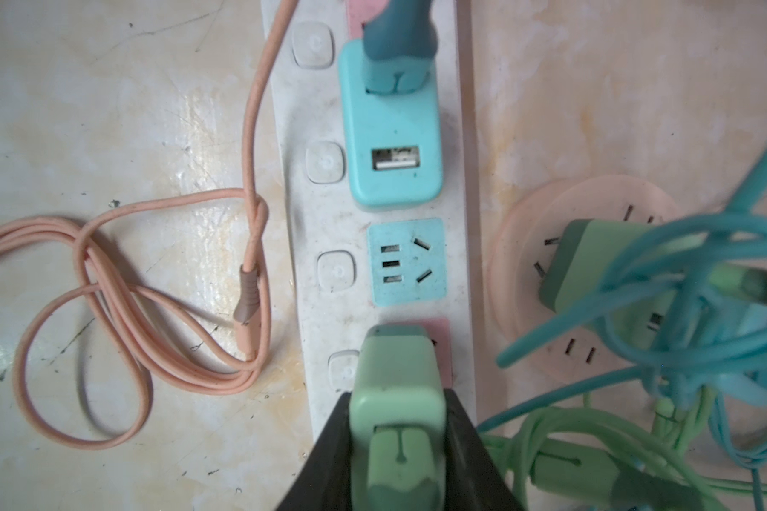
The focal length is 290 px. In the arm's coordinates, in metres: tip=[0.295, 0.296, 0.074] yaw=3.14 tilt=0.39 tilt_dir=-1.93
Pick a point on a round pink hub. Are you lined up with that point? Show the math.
Round pink hub: at (522, 274)
Spot straight below the gripper: (394, 406)
Gap right in the picture ≈ 0.065 m
Gap up in the picture ≈ 0.032 m
Picture right, in the arm's axes = (cos(yaw), sin(yaw)) = (cos(3.14), sin(3.14)) = (-1.000, 0.002)
Picture up, in the arm's axes = (-sin(yaw), cos(yaw)) = (-0.002, -1.000)
Move = gap right * picture right + gap up * picture up = 0.065 * (-1.000, 0.002) + 0.032 * (-0.002, -1.000) = (-0.065, -0.032) m
Goal = tip + move = (0.295, 0.296) + (-0.065, -0.032) = (0.230, 0.264) m
Distance to move = sqrt((-0.065)^2 + (-0.032)^2) = 0.072 m
Lined up (within 0.02 m)? 0.072 >= 0.02, so no
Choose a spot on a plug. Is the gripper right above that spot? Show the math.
Plug: at (396, 367)
Spot straight below the gripper: (394, 406)
Gap right in the picture ≈ -0.001 m
Gap up in the picture ≈ 0.017 m
Picture right, in the arm's axes = (cos(yaw), sin(yaw)) = (cos(3.14), sin(3.14)) = (-1.000, 0.002)
Picture up, in the arm's axes = (-sin(yaw), cos(yaw)) = (-0.002, -1.000)
Move = gap right * picture right + gap up * picture up = -0.001 * (-1.000, 0.002) + 0.017 * (-0.002, -1.000) = (0.001, -0.017) m
Goal = tip + move = (0.295, 0.296) + (0.001, -0.017) = (0.296, 0.279) m
Distance to move = sqrt(0.001^2 + (-0.017)^2) = 0.017 m
Lined up (within 0.02 m)? 0.017 < 0.02, so yes
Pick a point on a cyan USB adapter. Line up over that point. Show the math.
Cyan USB adapter: at (392, 132)
Spot straight below the gripper: (394, 406)
Gap right in the picture ≈ -0.002 m
Gap up in the picture ≈ 0.079 m
Picture right, in the arm's axes = (cos(yaw), sin(yaw)) = (cos(3.14), sin(3.14)) = (-1.000, 0.002)
Picture up, in the arm's axes = (-sin(yaw), cos(yaw)) = (-0.002, -1.000)
Move = gap right * picture right + gap up * picture up = -0.002 * (-1.000, 0.002) + 0.079 * (-0.002, -1.000) = (0.002, -0.079) m
Goal = tip + move = (0.295, 0.296) + (0.002, -0.079) = (0.297, 0.217) m
Distance to move = sqrt(0.002^2 + (-0.079)^2) = 0.079 m
Lined up before the move (within 0.02 m)? 0.079 >= 0.02, so no
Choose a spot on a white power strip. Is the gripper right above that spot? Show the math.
White power strip: at (318, 222)
Spot straight below the gripper: (394, 406)
Gap right in the picture ≈ -0.026 m
Gap up in the picture ≈ 0.056 m
Picture right, in the arm's axes = (cos(yaw), sin(yaw)) = (cos(3.14), sin(3.14)) = (-1.000, 0.002)
Picture up, in the arm's axes = (-sin(yaw), cos(yaw)) = (-0.002, -1.000)
Move = gap right * picture right + gap up * picture up = -0.026 * (-1.000, 0.002) + 0.056 * (-0.002, -1.000) = (0.026, -0.056) m
Goal = tip + move = (0.295, 0.296) + (0.026, -0.056) = (0.321, 0.240) m
Distance to move = sqrt(0.026^2 + (-0.056)^2) = 0.062 m
Lined up (within 0.02 m)? 0.062 >= 0.02, so no
